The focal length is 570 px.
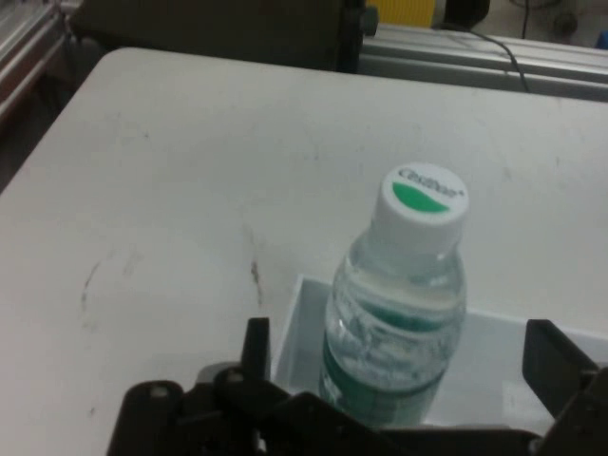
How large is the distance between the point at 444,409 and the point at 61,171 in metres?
0.35

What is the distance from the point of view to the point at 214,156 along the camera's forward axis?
493mm

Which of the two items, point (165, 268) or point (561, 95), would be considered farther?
point (561, 95)

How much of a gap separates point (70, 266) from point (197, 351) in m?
0.12

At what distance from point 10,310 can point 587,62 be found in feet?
2.28

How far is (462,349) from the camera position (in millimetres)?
321

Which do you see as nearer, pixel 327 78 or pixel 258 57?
pixel 327 78

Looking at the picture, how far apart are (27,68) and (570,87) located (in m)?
0.68

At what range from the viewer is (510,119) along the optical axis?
1.772 feet

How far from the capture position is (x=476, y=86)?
0.75 m

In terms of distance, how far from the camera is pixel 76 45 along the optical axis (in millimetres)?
754

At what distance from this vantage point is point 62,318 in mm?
379

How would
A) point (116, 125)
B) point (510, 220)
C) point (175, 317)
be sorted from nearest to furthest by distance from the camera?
point (175, 317)
point (510, 220)
point (116, 125)

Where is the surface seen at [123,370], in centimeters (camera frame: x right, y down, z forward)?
(-11.1, 8.8, 35.5)

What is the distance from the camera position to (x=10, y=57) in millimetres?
689

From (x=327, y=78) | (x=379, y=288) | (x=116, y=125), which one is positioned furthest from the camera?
(x=327, y=78)

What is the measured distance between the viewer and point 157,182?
46.9 cm

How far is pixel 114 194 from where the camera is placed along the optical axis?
459 millimetres

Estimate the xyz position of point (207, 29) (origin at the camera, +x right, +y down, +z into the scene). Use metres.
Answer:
(-0.113, -0.230, 0.671)

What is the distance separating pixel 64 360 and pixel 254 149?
232mm

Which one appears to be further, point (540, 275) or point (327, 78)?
point (327, 78)

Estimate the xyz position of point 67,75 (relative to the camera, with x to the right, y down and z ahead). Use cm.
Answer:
(-33.2, -21.3, 81.4)

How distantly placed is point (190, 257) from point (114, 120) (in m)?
0.18
